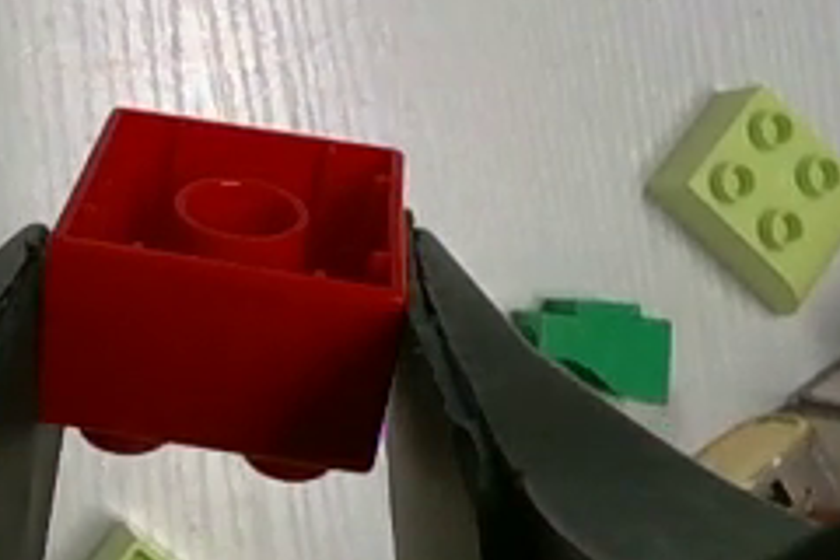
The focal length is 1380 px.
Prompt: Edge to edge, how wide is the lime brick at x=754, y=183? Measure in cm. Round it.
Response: 4

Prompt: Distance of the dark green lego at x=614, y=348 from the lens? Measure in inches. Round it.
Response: 12

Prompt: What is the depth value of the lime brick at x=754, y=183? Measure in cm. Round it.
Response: 31

